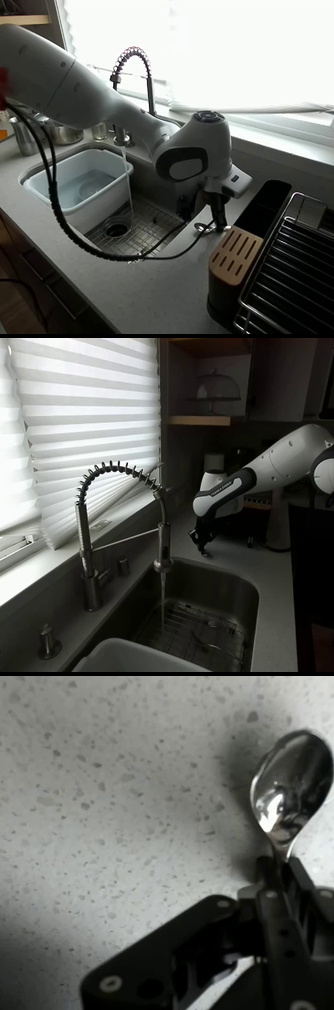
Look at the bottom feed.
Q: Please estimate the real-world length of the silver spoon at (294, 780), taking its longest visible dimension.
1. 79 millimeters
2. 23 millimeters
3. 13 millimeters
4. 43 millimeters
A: 4
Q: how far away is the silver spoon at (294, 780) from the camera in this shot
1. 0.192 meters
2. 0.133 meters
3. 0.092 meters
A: 2
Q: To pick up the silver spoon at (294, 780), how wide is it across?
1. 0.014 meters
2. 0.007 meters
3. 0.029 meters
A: 3
